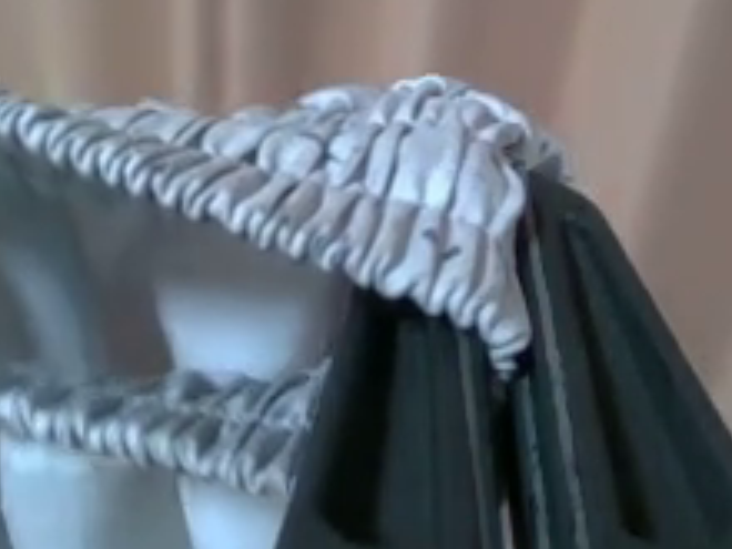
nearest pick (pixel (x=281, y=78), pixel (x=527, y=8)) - Pixel (x=527, y=8).
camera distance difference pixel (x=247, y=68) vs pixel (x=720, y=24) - 0.244 m.
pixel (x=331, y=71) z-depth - 0.877 m.
